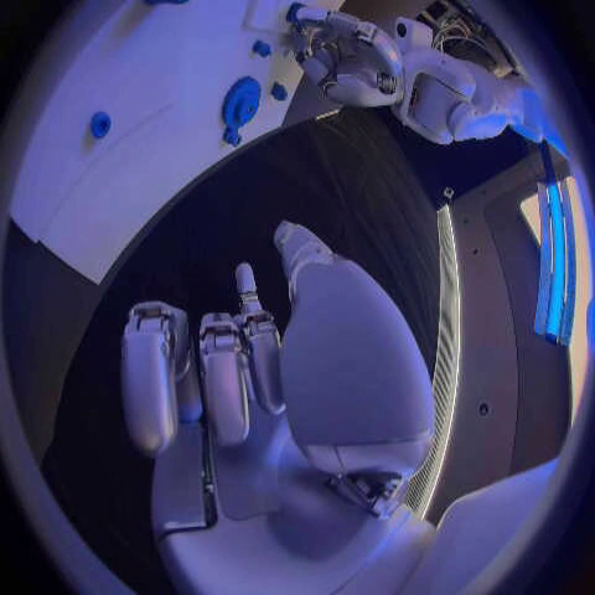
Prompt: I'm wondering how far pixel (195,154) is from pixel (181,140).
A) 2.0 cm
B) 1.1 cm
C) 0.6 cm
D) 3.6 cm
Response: D

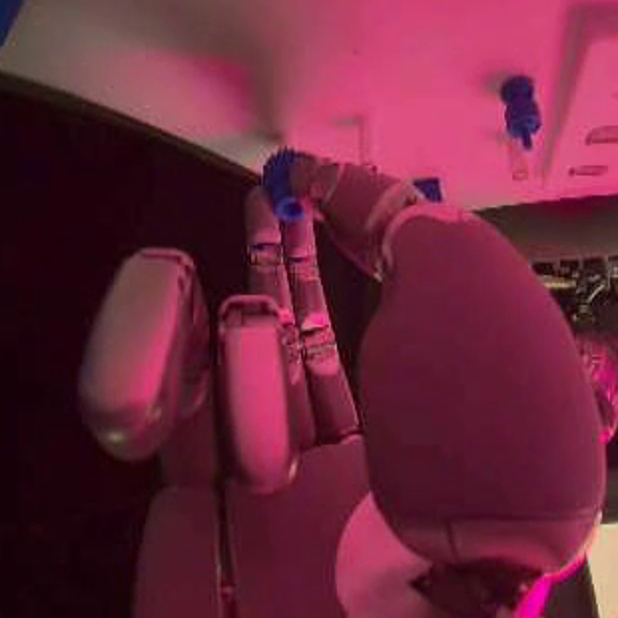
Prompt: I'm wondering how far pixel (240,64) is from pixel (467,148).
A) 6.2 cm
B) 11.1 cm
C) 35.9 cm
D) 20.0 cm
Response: B

